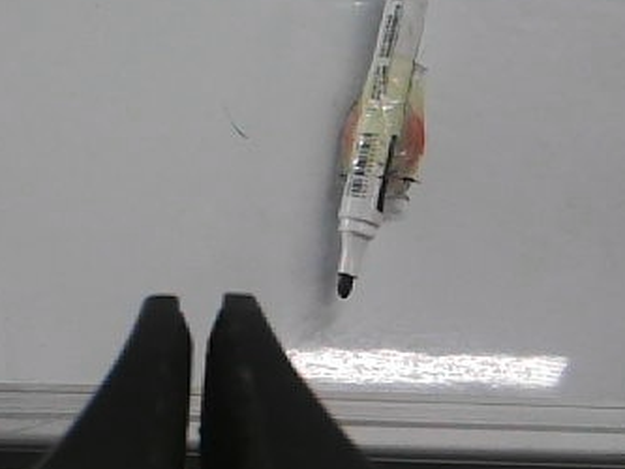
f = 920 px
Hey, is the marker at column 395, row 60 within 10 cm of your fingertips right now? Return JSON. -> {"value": false}
